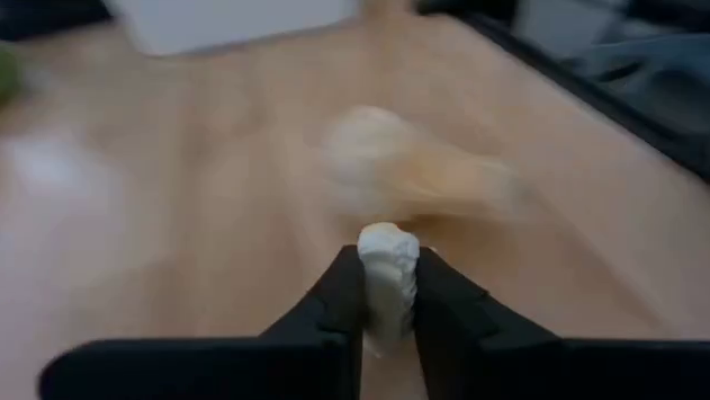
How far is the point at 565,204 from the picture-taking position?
0.477 ft

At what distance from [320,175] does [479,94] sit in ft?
0.353

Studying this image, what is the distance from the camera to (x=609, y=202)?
0.469 feet

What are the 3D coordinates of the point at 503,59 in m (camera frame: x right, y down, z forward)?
(0.097, -0.092, 0.237)

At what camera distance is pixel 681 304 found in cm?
11.1

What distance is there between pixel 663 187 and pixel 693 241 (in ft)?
0.091

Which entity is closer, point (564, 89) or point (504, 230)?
point (504, 230)

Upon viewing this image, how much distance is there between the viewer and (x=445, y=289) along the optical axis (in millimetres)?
78

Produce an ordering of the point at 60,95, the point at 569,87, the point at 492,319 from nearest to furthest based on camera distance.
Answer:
the point at 492,319, the point at 569,87, the point at 60,95

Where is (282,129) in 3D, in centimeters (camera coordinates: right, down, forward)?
(-4.2, -4.1, 21.4)

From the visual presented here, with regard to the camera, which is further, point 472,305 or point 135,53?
point 135,53

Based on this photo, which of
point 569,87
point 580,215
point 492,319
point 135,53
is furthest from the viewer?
point 135,53

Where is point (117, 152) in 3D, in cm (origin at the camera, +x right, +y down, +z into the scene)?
(-14.4, -2.9, 22.2)

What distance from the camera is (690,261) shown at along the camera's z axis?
12.0 cm

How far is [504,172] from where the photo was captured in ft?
0.524

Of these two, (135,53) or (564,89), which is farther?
(135,53)

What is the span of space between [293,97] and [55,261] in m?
0.154

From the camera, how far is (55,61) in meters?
0.356

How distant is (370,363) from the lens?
0.369ft

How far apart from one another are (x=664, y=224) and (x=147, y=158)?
0.251 m

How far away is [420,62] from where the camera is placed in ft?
0.820

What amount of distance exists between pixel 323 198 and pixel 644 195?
0.434ft

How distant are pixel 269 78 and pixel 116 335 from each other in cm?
19.2
